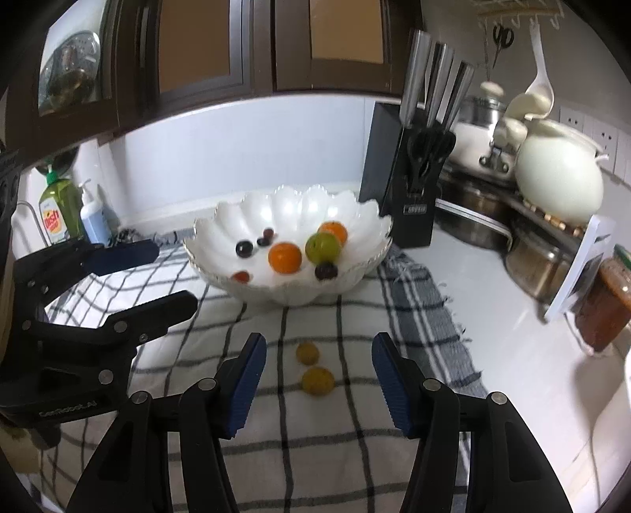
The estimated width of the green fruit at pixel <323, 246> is 4.7 cm.
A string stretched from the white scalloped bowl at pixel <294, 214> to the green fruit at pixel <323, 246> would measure 14.9 cm.
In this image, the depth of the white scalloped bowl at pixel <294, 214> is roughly 43.2 cm.
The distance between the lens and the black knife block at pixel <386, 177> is 33.4 cm.
